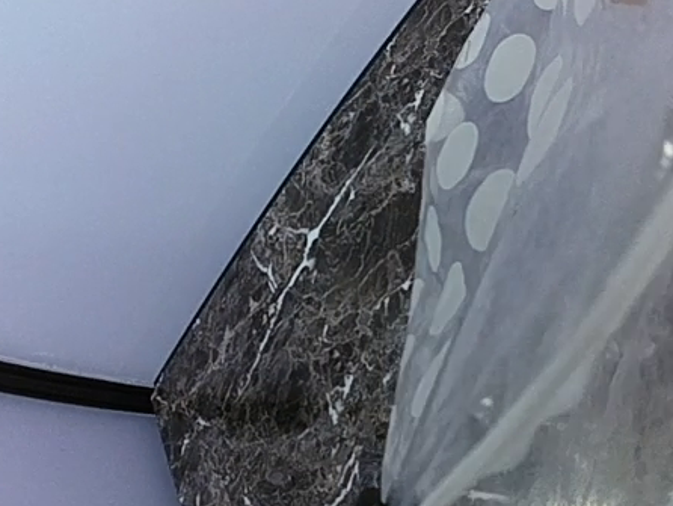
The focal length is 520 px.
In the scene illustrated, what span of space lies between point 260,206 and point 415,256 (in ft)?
0.840

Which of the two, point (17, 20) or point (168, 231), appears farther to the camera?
point (168, 231)

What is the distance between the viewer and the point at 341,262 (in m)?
0.454

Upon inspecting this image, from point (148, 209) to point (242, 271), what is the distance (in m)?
0.124

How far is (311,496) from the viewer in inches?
16.11

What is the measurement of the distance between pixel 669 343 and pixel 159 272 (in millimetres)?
531

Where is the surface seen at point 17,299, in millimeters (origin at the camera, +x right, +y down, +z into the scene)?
(-381, 58, 537)

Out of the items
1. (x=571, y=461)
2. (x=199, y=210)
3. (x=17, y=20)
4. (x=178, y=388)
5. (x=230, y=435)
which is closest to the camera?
(x=571, y=461)

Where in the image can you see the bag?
[617,245]

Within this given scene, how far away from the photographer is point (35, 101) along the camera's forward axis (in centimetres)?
41.7

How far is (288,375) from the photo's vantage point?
0.469 meters

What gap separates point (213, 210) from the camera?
1.882 ft

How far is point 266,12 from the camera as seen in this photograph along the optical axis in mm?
453

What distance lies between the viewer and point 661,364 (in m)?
0.249

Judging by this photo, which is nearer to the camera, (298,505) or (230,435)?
(298,505)

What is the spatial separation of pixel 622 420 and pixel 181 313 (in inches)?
21.12

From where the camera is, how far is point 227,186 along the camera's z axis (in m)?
0.560

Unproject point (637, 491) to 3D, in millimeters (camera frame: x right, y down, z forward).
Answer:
(166, 137, 236)
